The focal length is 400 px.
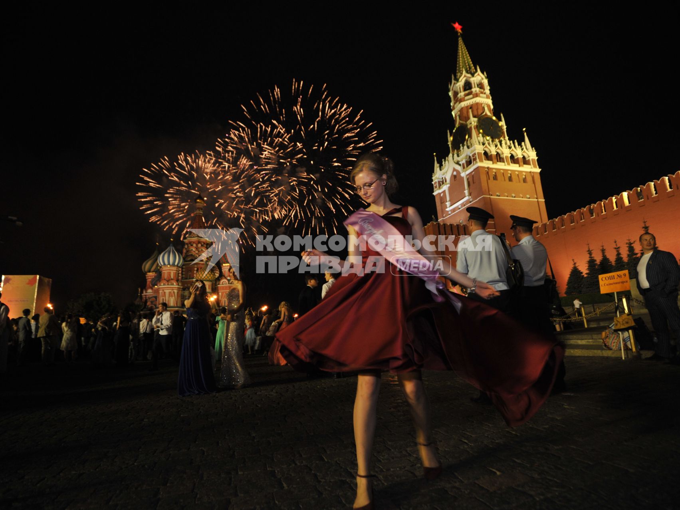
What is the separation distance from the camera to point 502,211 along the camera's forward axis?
5104 cm

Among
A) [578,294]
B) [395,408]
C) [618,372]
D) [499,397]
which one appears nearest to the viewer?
[499,397]

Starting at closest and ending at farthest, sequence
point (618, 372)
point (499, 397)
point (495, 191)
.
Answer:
point (499, 397)
point (618, 372)
point (495, 191)

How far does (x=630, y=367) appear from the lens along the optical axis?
5.33 meters

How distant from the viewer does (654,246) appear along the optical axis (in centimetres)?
557

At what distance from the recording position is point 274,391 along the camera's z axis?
572 centimetres

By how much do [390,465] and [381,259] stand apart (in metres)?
1.24

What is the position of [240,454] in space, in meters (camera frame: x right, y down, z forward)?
(-0.68, 1.37, 2.73)

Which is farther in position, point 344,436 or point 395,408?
point 395,408

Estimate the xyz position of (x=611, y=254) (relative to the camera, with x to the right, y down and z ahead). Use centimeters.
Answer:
(2175, -6, 3178)

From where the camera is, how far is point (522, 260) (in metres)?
4.60

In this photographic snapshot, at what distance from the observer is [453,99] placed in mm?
60220

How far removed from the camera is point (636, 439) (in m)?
2.44

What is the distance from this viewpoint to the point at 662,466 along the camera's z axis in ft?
6.64

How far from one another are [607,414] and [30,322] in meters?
15.0

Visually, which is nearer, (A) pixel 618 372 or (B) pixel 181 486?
(B) pixel 181 486

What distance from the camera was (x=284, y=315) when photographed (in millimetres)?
8277

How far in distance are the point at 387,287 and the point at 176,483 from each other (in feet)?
5.36

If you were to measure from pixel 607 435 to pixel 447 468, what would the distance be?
46.4 inches

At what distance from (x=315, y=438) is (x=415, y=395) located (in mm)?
1304

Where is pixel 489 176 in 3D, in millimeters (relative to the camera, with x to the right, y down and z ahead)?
(19413, -10163, 51506)

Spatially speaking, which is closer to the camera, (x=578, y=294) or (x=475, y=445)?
(x=475, y=445)

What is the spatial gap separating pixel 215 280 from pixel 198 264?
320cm
